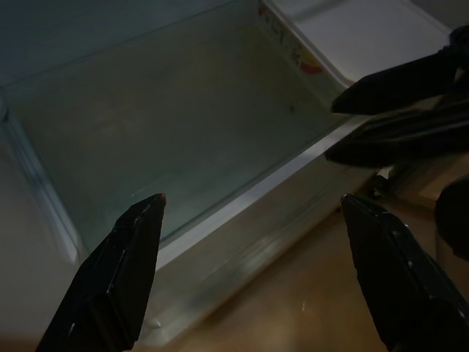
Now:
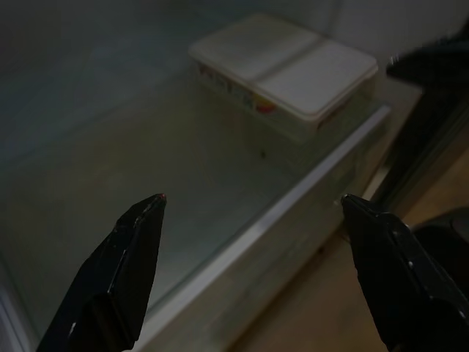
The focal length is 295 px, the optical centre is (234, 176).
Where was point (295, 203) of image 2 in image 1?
[336, 143]
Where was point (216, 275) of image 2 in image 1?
[254, 198]
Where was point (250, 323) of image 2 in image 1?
[259, 272]
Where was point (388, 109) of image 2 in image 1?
hidden
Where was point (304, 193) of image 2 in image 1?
[346, 134]
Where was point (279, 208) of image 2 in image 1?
[320, 145]
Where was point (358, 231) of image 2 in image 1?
on the gripper
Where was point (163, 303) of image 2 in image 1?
[200, 218]
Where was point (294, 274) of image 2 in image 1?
[307, 233]
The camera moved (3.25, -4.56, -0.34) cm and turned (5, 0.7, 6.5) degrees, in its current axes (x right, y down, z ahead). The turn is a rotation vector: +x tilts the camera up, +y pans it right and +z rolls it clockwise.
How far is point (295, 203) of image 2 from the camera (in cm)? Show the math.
In image 1: (336, 143)
Lens distortion: small
Corrected for the turn = (336, 143) rotated by (-5, -0.7, -6.5) degrees = (328, 158)
Shift in y = 158 − 203 = -45 px
Pixels from centre = 158 − 176 = -18 px
Depth = (focal length × move down − pixels from centre × move ahead) / shift = (295 × (-4.56) − (-18) × (-0.34)) / (-45) = (-1345.2 − 6.12) / (-45) = -1351.32 / (-45) = 30.0 cm
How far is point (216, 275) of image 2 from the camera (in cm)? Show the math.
In image 1: (254, 198)
Lens distortion: small
Corrected for the turn = (254, 198) rotated by (-5, -0.7, -6.5) degrees = (254, 222)
Shift in y = 222 − 275 = -53 px
Pixels from centre = 222 − 176 = 46 px
Depth = (focal length × move down − pixels from centre × move ahead) / shift = (295 × (-4.56) − 46 × (-0.34)) / (-53) = (-1345.2 − (-15.64)) / (-53) = -1329.56 / (-53) = 25.1 cm
